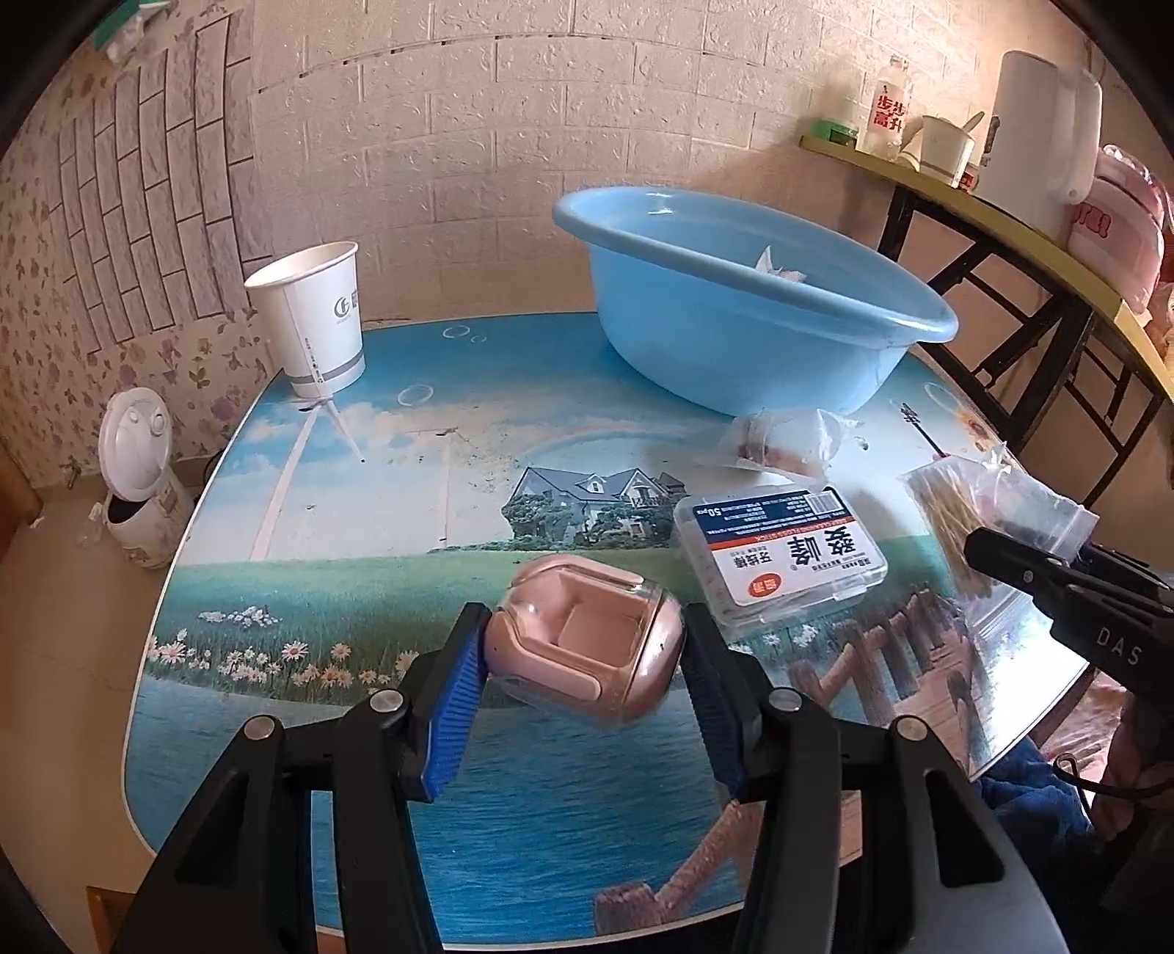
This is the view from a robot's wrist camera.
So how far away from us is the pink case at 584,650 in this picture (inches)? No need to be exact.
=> approx. 4 inches
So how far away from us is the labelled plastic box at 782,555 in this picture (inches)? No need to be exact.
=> approx. 6 inches
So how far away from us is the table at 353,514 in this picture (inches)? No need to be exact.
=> approx. 7 inches
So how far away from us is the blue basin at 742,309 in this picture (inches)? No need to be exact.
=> approx. 7 inches
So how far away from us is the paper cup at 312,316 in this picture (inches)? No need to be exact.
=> approx. 8 inches
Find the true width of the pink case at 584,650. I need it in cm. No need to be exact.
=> approx. 4 centimeters
